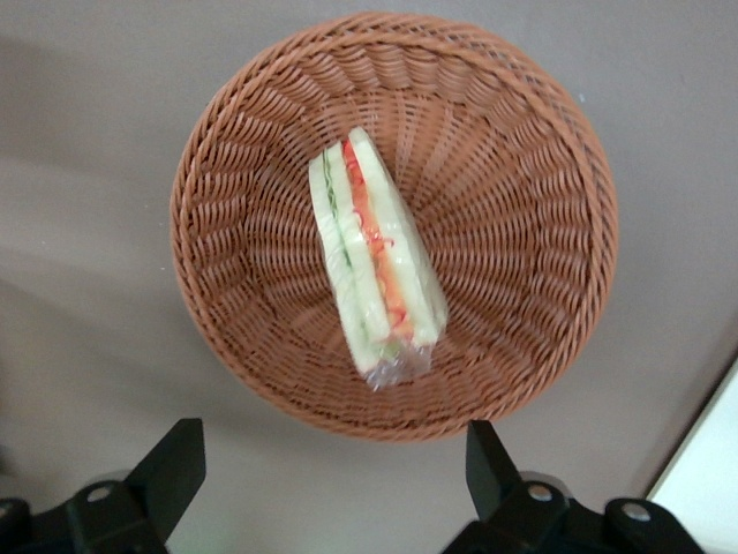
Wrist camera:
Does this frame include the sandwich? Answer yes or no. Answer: yes
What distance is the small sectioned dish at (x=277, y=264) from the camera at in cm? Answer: This photo doesn't show any small sectioned dish.
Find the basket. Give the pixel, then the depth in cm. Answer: (x=542, y=231), 31.5 centimetres
